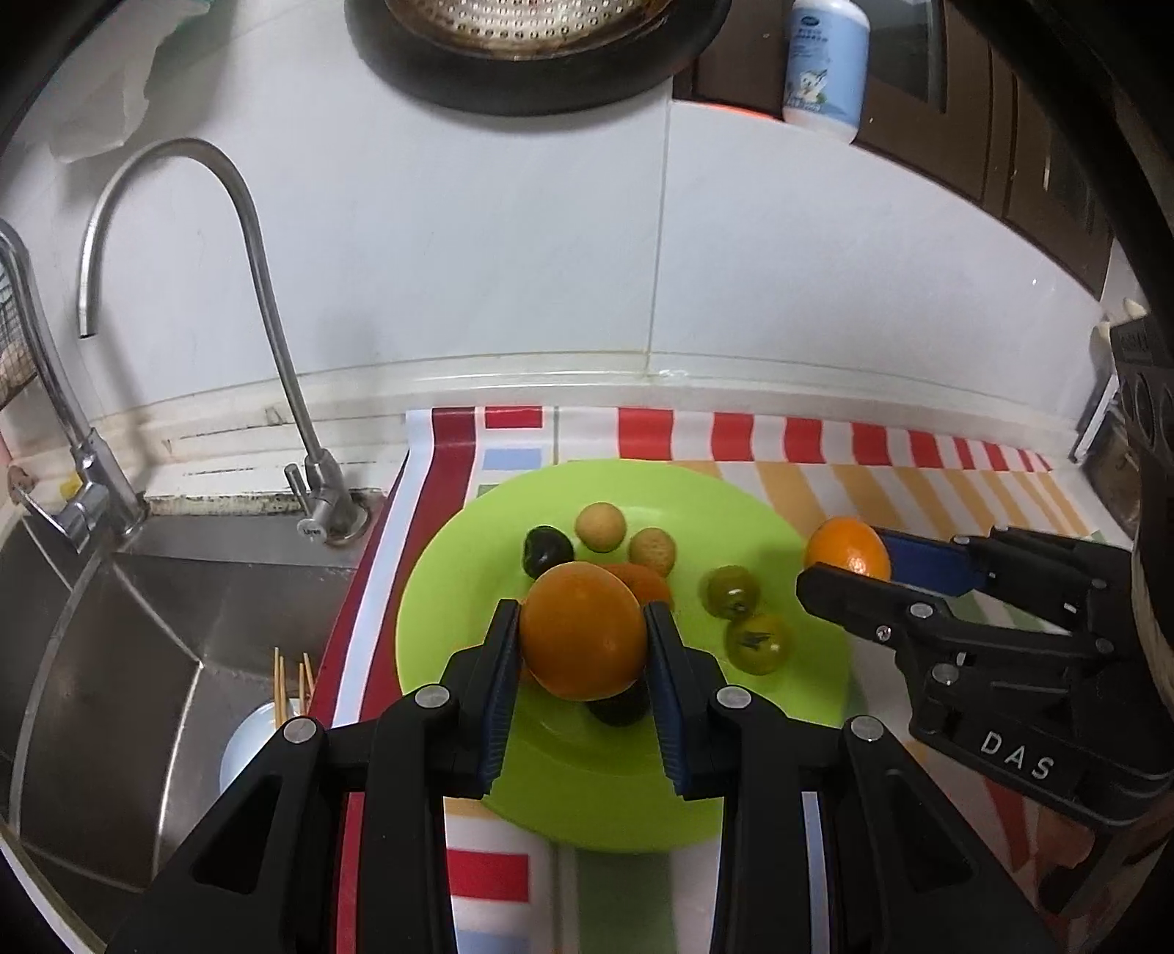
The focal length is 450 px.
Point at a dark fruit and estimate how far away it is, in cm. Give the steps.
Location: (548, 548)
Edges: (522, 560), (566, 537)
Size in the image = √((566 − 522)² + (560 − 537)²) = 50 px
Physical size ≈ 2.5 cm
Distance from the camera = focal length × physical size / size in the image = 450 × 2.5 / 50 = 22.5 cm
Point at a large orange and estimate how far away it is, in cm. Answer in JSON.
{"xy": [580, 627], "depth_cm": 9.8}
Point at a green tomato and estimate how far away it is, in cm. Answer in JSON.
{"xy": [756, 643], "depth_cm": 17.9}
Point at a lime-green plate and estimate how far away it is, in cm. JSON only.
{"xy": [585, 783], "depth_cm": 14.9}
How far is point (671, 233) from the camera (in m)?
0.25
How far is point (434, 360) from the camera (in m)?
0.30
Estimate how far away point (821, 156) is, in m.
0.20
